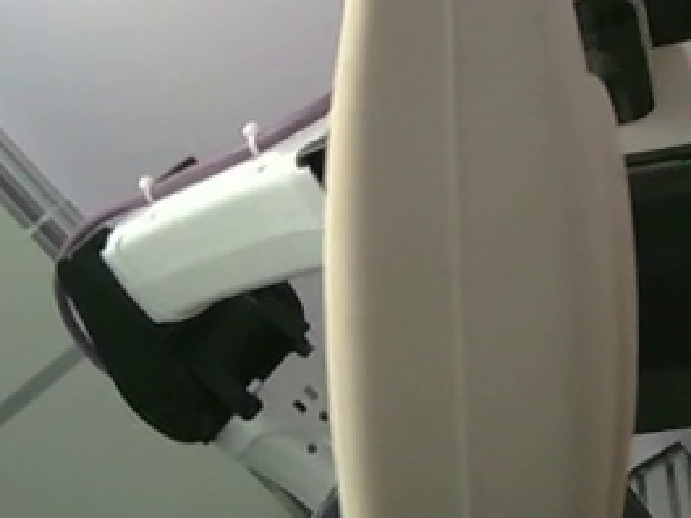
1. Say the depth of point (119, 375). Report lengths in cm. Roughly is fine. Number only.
55
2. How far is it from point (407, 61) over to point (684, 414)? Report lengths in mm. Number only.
221
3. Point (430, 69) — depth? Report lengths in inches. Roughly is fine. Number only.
2
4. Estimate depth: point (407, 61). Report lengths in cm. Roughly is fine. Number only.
6
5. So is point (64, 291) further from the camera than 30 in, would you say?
No.
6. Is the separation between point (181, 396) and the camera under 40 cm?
No.
